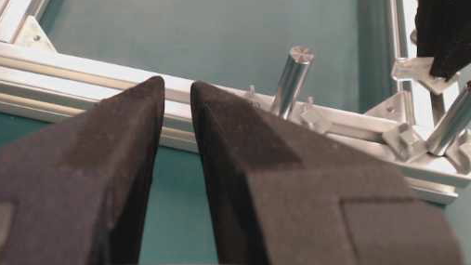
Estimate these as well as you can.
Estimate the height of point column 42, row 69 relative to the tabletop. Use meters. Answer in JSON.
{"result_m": 0.021}
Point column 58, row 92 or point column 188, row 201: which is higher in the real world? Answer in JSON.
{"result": "point column 58, row 92"}
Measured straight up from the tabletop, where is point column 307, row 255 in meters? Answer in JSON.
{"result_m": 0.242}
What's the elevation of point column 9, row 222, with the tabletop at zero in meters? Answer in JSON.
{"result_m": 0.238}
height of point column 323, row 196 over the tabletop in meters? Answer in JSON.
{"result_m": 0.240}
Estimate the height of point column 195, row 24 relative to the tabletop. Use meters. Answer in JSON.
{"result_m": 0.000}
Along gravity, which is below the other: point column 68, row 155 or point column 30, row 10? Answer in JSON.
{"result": "point column 30, row 10"}
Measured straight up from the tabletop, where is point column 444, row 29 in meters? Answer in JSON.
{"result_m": 0.106}
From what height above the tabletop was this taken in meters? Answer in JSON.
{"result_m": 0.295}
